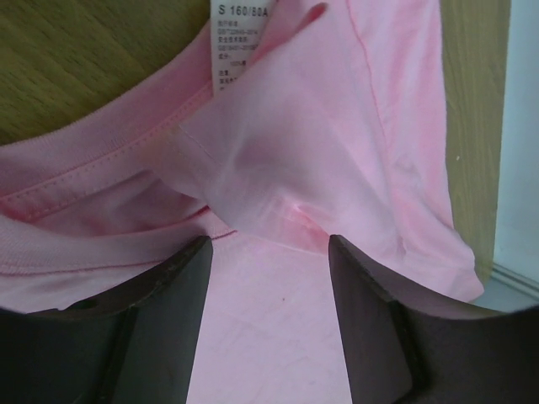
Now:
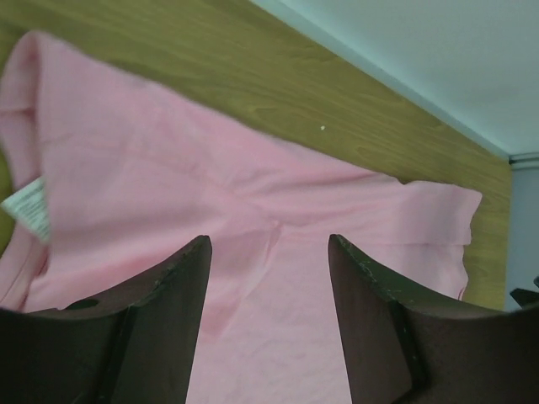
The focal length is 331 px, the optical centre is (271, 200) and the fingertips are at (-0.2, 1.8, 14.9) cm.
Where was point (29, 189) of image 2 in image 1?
[247, 2]
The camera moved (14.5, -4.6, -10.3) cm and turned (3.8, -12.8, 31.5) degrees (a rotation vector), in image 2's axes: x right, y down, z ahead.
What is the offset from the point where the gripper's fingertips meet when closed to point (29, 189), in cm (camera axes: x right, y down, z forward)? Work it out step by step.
In image 1: (247, 2)
Lens distortion: small
Without the rotation = (247, 2) rotated by (-3.8, 12.8, -31.5) degrees = (228, 54)
Shift in x = 228 − 29 = 199 px
Pixels from centre = 228 − 271 = -43 px
Depth = (focal length × move right − pixels from centre × move ahead) ÷ shift = (331 × 14.5 − (-43) × (-10.3)) ÷ 199 = (4799.5 − 442.9) ÷ 199 = 4356.6 ÷ 199 = 21.9 cm
Right of the camera ≈ -16.2 cm
Down from the camera ≈ -0.7 cm
Offset = (right, down, depth) − fingertips = (-16.2, -0.7, 21.9) − (-0.2, 1.8, 14.9) = (-16.0, -2.5, 7.0) cm
Between the fingers? no
